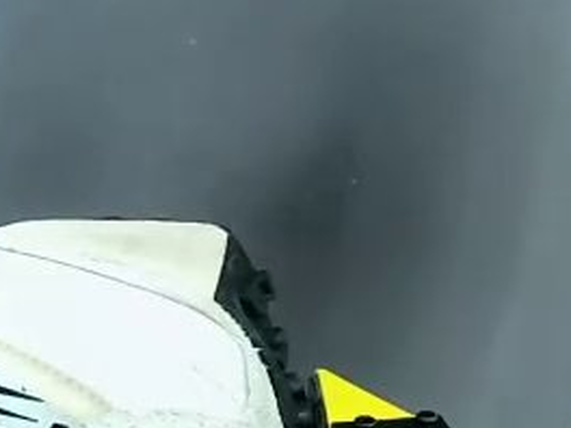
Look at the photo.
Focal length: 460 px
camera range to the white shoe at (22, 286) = 3.0 in
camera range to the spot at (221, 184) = 13.4 in
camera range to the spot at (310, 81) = 13.2 in
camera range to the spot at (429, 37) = 13.2 in
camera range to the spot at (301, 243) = 13.5 in
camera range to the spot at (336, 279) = 13.6 in
